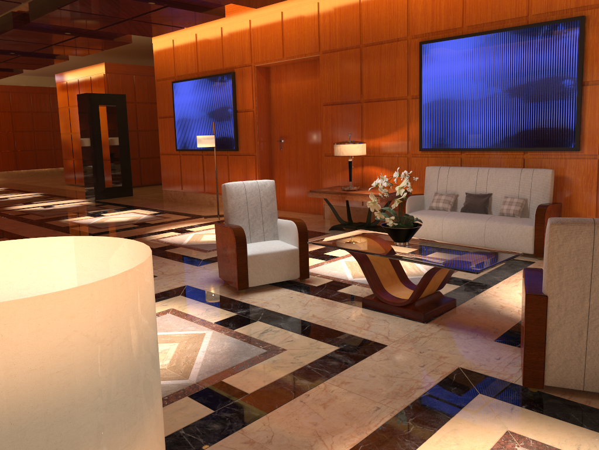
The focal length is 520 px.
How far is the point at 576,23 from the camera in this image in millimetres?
5635

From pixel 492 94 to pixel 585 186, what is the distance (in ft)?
4.97

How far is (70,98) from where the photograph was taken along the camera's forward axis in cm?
1585

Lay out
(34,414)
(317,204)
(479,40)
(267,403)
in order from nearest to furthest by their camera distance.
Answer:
1. (34,414)
2. (267,403)
3. (479,40)
4. (317,204)

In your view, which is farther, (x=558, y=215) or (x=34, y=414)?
(x=558, y=215)

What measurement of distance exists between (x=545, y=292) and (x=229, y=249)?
2826 millimetres

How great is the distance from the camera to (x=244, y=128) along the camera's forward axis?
9588 millimetres

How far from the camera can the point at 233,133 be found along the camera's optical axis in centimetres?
975

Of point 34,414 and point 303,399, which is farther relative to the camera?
point 303,399

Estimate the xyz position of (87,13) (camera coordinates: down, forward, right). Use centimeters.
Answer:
(-285, 774, -317)

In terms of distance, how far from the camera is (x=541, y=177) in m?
5.86

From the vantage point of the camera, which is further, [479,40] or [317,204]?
[317,204]

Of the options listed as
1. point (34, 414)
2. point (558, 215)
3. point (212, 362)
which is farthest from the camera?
point (558, 215)

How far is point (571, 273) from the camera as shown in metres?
2.54

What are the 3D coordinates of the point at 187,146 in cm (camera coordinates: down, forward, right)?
(-121, 1079, -233)

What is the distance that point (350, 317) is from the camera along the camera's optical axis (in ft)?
13.1

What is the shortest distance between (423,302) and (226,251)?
1846 mm

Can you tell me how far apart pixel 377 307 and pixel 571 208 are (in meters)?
3.16

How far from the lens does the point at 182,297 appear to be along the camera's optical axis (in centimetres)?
463

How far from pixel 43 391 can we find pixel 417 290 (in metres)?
3.58

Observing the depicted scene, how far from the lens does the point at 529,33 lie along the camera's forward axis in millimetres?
5972

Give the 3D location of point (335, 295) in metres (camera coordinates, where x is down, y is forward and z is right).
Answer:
(0.80, 4.56, 0.32)

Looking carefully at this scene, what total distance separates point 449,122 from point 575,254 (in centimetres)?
450
